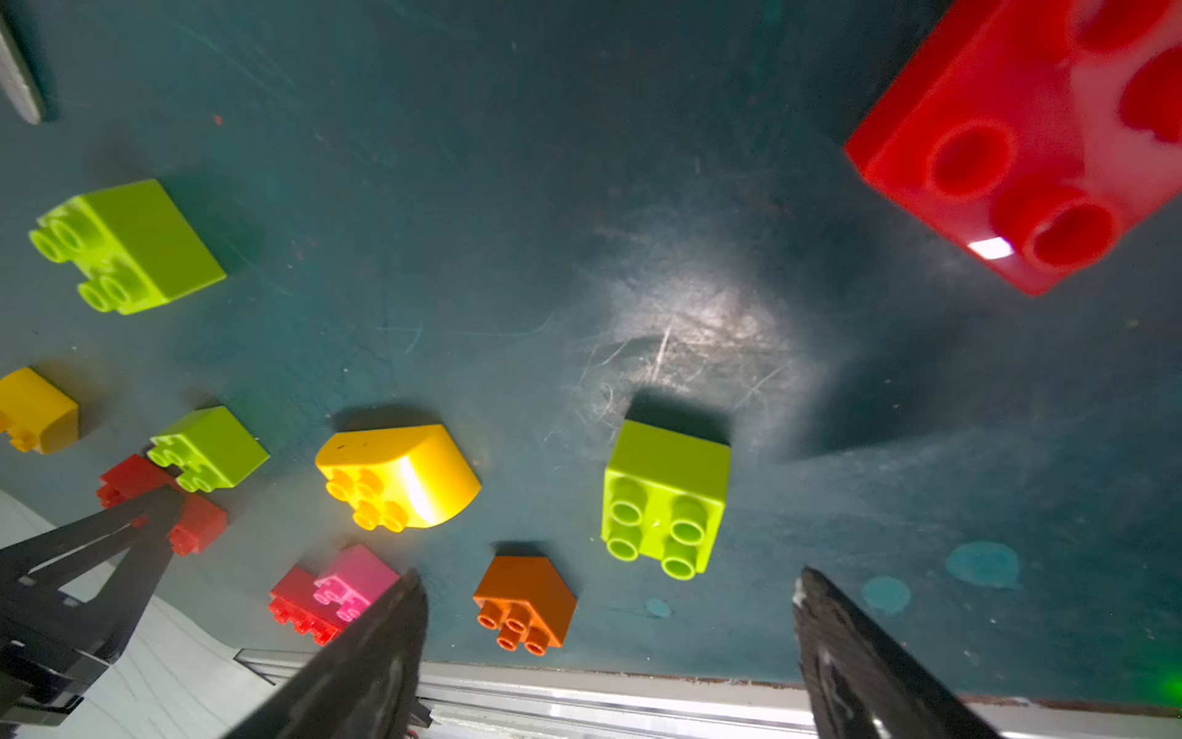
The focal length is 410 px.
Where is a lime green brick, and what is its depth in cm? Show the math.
Position in the image: (665, 499)
Edge pixels: (648, 556), (679, 432)
Size in the image = sqrt((679 - 648)^2 + (556 - 432)^2) = 128 px
True size: about 3.5 cm
Depth = focal length * true size / size in the image = 410 * 3.5 / 128 = 11.2 cm
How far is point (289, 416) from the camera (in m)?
0.182
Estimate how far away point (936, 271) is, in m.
0.077
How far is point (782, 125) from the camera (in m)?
0.074
